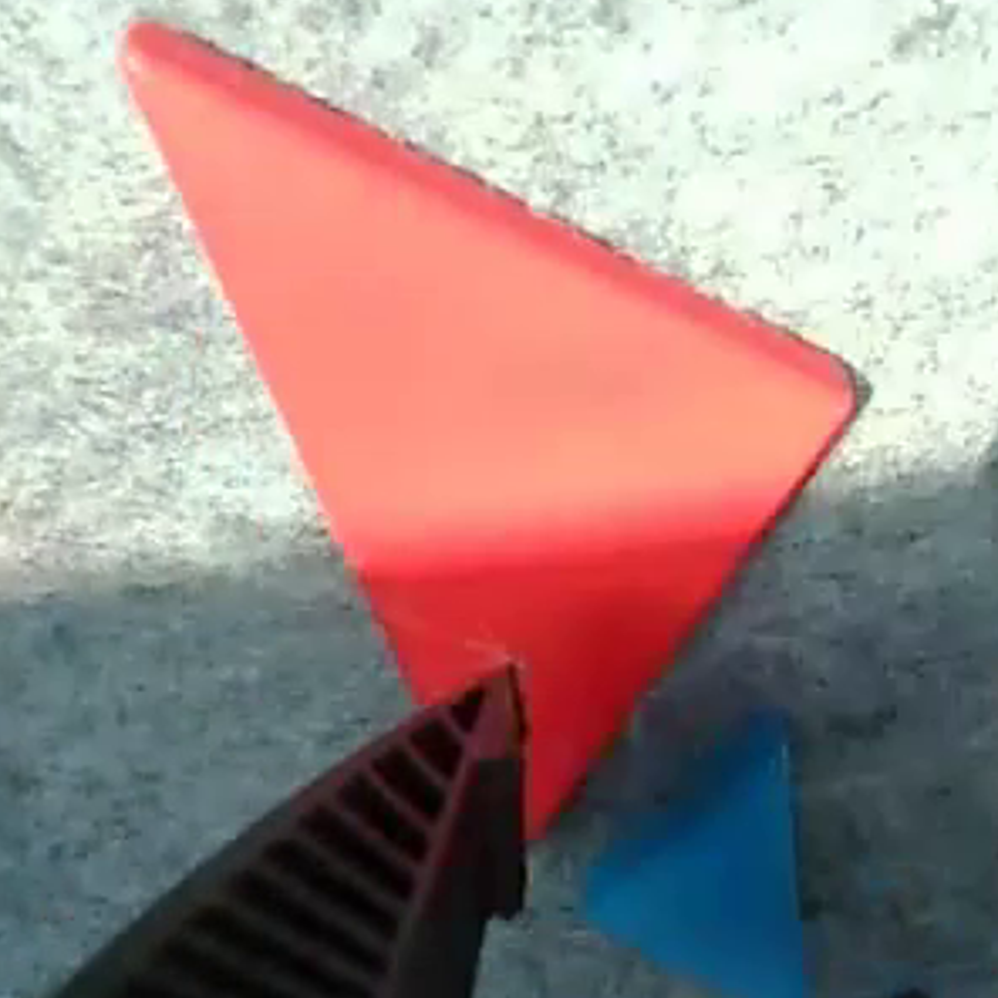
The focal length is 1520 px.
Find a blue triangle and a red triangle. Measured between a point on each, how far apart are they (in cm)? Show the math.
Blue triangle: at (692, 891), depth ≈ 16.9 cm
Red triangle: at (551, 439), depth ≈ 14.0 cm
Offset across the image ≈ 5.1 cm
Depth offset = 16.9 − 14.0 = 2.9 cm
Distance = √(offset across the image² + depth offset²) = √(5.1² + 2.9²) = 5.9 cm
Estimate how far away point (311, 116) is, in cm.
12.5
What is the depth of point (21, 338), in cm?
13.9
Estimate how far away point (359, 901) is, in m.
0.10
